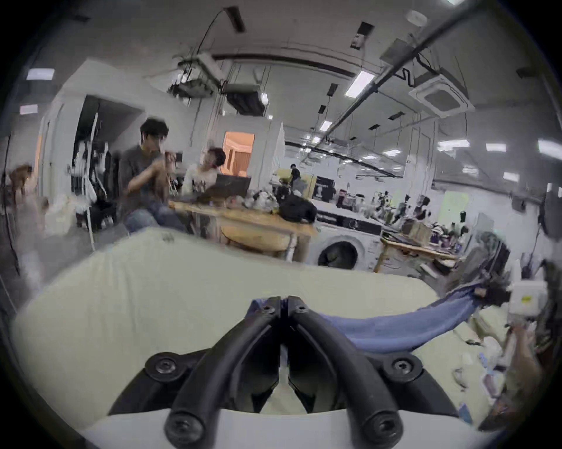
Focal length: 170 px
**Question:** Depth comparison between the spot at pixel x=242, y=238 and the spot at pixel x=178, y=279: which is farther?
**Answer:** Comparing the spot at pixel x=178, y=279 and the spot at pixel x=242, y=238, the more distant object is the spot at pixel x=242, y=238.

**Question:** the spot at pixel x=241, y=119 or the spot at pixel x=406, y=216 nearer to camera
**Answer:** Looking at the spot at pixel x=241, y=119 and the spot at pixel x=406, y=216, the camera sits closer to the spot at pixel x=406, y=216.

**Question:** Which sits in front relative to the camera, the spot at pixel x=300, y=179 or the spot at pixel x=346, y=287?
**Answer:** In the comparison between the spot at pixel x=300, y=179 and the spot at pixel x=346, y=287, the closer to the camera is the spot at pixel x=346, y=287.

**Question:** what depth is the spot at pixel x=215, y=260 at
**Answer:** From the lens, the spot at pixel x=215, y=260 is about 0.74 m away.

